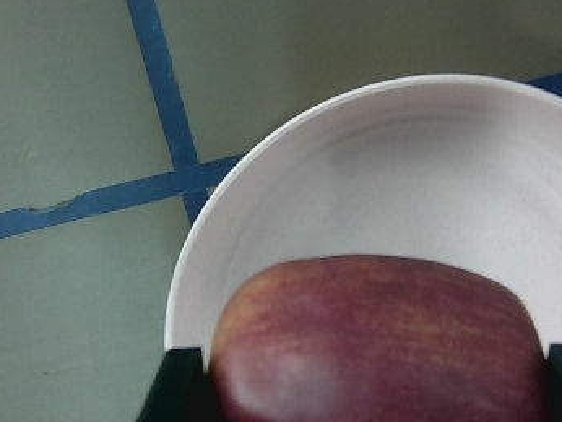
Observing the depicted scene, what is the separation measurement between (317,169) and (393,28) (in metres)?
0.059

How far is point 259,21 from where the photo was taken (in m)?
0.276

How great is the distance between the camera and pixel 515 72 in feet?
0.917

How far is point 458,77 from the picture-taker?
0.252 m

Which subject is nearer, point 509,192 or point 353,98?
point 353,98

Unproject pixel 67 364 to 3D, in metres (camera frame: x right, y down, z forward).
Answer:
(-0.086, 0.062, 0.314)

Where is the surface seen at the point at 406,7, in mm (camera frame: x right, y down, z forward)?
(46, -74, 274)

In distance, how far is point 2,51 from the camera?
0.281m

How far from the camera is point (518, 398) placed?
0.139 m

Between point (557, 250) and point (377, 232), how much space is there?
7.1 cm

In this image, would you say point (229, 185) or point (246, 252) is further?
point (246, 252)

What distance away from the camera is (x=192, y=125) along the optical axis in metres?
0.287

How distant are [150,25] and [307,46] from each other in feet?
0.189

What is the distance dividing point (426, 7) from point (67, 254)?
166mm

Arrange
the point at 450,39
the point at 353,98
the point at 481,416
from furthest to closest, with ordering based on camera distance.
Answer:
the point at 450,39 → the point at 353,98 → the point at 481,416

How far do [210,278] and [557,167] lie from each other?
13.5 centimetres

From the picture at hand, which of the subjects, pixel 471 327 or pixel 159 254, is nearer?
pixel 471 327

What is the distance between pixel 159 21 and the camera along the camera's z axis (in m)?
0.277

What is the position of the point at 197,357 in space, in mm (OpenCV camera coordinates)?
(-16, 28, 147)

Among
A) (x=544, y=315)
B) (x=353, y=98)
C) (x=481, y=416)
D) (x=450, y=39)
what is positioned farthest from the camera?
(x=544, y=315)

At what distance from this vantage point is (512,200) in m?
0.286

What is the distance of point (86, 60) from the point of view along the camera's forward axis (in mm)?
281

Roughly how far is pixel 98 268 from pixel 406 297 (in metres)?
0.182
